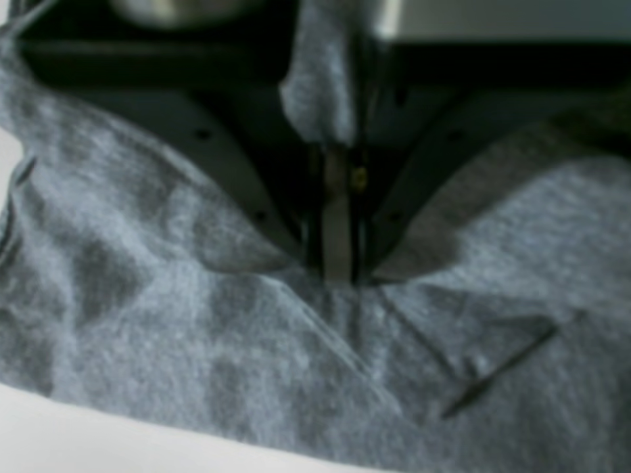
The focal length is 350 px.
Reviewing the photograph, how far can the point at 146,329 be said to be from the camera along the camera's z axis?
154 mm

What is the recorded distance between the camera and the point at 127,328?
157 mm

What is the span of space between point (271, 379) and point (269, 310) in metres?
0.026

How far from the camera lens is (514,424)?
114 mm

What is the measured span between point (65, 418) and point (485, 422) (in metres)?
0.187

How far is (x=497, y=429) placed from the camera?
0.115 meters

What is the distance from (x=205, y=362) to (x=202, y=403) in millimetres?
17

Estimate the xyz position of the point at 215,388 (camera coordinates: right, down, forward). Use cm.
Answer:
(-4.0, 6.1, 14.5)

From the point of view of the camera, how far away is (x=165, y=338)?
15.0 cm

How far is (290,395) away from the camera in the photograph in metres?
0.135

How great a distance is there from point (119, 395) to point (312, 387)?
8.8cm

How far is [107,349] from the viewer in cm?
15.9

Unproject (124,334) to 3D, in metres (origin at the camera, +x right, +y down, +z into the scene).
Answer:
(-0.082, 0.042, 0.157)

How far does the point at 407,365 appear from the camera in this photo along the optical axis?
119mm

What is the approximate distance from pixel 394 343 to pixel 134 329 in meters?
0.110

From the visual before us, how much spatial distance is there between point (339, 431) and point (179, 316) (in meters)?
0.077

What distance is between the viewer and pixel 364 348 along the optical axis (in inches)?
4.99

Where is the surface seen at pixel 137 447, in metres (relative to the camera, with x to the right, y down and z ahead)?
(-0.079, 0.094, 0.162)
